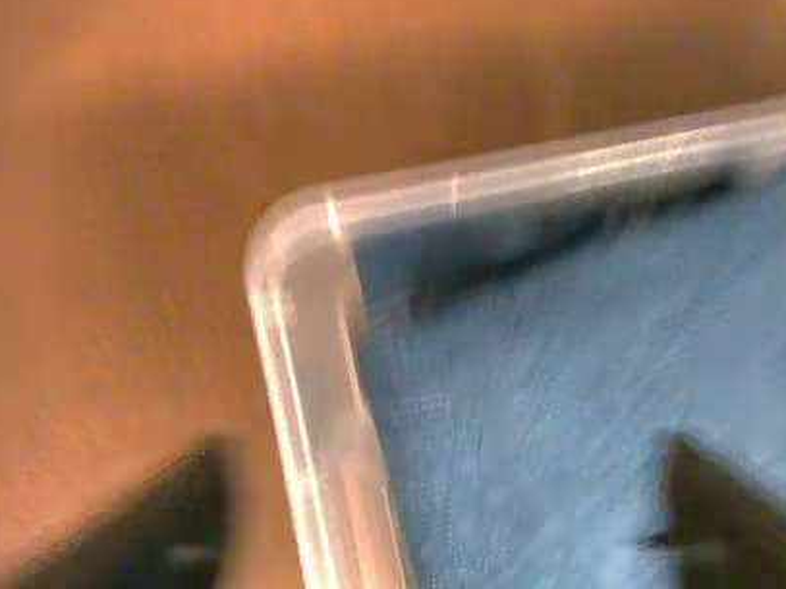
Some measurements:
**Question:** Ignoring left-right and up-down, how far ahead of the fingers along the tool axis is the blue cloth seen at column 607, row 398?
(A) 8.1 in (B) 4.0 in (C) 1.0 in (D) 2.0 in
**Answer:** B

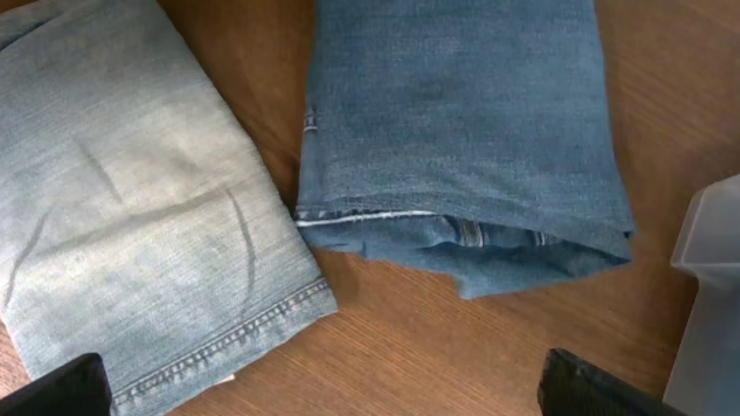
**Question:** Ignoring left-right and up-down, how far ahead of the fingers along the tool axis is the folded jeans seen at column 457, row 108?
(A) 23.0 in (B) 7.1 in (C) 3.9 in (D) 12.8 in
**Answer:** B

